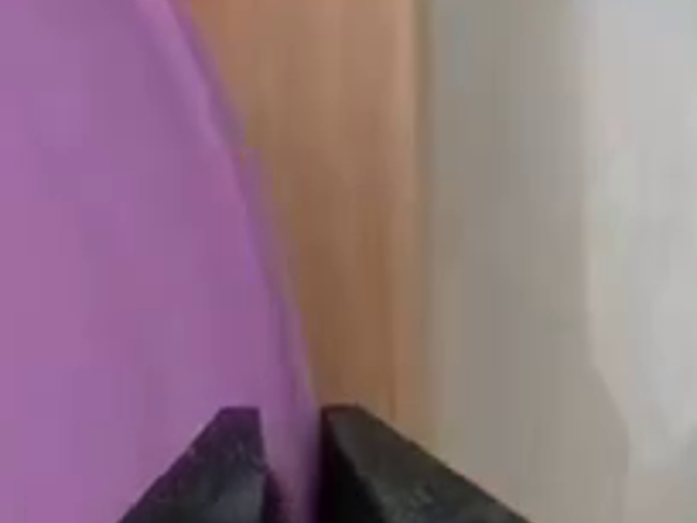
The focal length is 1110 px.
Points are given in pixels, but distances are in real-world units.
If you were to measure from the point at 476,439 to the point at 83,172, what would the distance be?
0.680 ft

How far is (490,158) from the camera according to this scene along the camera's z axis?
32.5 cm

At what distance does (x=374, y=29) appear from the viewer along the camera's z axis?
178mm

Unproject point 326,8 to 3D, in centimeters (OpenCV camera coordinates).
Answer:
(-0.4, -4.1, 18.0)

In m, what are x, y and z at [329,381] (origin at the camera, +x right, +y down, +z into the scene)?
(-0.003, 0.018, 0.171)

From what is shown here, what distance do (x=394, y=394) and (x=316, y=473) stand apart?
0.219 ft

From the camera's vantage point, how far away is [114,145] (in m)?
0.123

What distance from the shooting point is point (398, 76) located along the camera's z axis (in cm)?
17.6

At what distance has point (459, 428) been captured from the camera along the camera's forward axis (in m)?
0.316

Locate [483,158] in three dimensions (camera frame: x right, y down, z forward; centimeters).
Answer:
(3.7, -2.9, 32.6)

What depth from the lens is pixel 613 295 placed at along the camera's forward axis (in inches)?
12.17

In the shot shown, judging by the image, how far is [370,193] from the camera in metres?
0.174

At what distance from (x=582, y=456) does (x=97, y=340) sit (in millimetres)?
204

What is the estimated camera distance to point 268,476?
0.091 metres

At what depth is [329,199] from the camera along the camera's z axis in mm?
175
